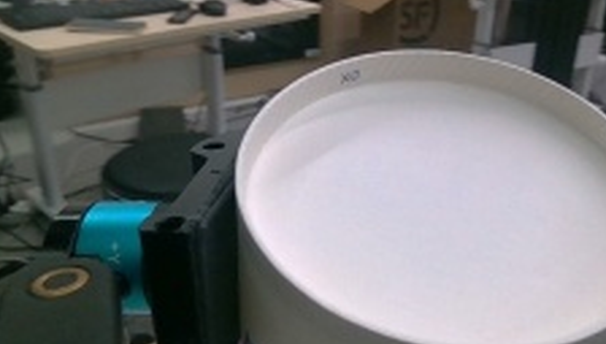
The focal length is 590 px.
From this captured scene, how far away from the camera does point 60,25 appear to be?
141.7 centimetres

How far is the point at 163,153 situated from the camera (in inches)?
51.76

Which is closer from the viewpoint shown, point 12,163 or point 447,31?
point 12,163

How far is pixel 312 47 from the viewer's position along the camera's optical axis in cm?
299.0

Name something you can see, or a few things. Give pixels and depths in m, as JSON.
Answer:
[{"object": "white paper cup", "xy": [447, 288], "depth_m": 0.072}]

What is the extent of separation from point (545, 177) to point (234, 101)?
279.8 centimetres

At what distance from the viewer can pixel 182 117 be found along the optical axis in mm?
2431

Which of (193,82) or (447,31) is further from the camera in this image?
(447,31)

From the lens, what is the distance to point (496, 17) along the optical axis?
7.498 ft

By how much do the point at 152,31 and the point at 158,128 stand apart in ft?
3.228

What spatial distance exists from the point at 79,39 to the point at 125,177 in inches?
13.80

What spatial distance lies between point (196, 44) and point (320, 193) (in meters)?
1.969

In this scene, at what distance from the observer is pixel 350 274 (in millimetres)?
73

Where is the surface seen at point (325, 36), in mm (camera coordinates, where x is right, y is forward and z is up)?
(124, 2974, 685)

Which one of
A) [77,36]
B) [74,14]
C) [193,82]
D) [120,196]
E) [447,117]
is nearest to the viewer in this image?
[447,117]

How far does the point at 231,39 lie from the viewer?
108.45 inches

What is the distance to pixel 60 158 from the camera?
229.9cm

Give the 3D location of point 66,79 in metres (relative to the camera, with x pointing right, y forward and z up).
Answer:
(-0.674, 1.775, 0.266)
